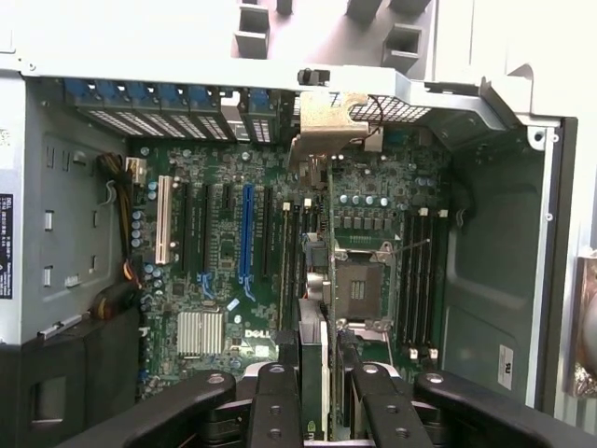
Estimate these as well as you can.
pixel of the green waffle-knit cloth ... Not in the image.
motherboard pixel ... (234, 234)
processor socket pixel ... (358, 284)
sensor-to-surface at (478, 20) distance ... 39.8 cm.
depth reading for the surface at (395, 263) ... 37.5 cm.
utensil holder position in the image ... No utensil holder in this image.
